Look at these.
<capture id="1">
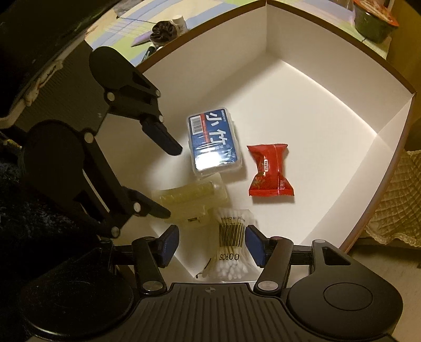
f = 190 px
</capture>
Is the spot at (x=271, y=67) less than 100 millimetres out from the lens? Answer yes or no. No.
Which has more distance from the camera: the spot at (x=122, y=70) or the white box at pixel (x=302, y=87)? The white box at pixel (x=302, y=87).
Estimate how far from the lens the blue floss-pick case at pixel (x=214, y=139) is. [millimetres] 226 millimetres.
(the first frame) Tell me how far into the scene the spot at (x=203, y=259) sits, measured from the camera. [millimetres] 220 millimetres.
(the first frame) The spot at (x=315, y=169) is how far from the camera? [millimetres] 226 millimetres.
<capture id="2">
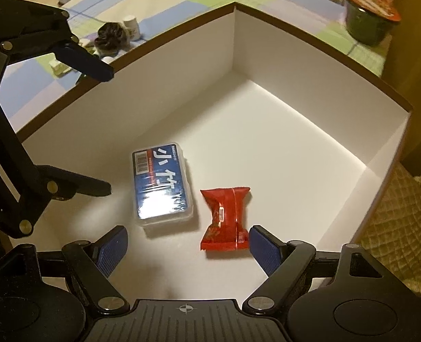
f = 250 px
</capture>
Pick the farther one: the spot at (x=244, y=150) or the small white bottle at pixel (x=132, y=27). The small white bottle at pixel (x=132, y=27).
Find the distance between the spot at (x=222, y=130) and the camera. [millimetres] 316 millimetres.
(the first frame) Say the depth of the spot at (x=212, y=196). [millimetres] 213 millimetres.
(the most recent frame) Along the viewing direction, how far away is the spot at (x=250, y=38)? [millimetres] 299 millimetres.
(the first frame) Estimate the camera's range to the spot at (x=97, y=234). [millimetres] 107 millimetres.
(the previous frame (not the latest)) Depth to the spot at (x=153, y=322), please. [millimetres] 39 millimetres.
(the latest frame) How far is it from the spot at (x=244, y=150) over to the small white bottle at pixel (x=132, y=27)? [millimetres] 313 millimetres.
